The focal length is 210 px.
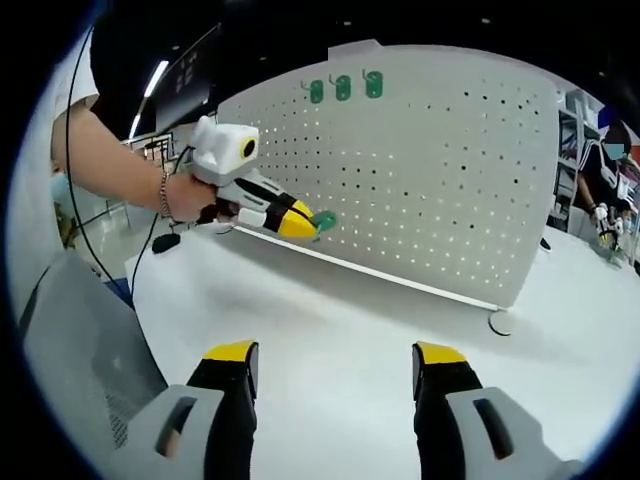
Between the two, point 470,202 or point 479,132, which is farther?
point 470,202

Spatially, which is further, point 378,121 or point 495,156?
point 378,121

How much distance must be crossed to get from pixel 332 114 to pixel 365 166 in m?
0.103

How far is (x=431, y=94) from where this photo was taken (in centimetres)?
20.3

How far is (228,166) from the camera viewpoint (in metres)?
0.202

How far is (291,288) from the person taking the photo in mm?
343

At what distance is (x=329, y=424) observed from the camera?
0.148 metres

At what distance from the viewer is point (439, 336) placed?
24.0cm

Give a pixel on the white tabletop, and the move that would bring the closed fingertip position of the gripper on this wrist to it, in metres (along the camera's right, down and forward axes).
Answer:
[330,309], offset (-0.013, 0.037, 0.172)

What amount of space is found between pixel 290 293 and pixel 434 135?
0.318m

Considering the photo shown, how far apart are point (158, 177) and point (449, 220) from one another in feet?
1.317

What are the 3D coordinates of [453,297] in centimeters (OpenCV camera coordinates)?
(20.1, 8.5, 30.2)

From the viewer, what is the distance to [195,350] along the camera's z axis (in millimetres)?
213

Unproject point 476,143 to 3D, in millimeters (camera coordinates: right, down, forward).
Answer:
(185, -131, 201)

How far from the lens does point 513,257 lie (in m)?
0.222

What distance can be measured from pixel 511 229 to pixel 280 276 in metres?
0.385

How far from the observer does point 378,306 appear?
0.991ft
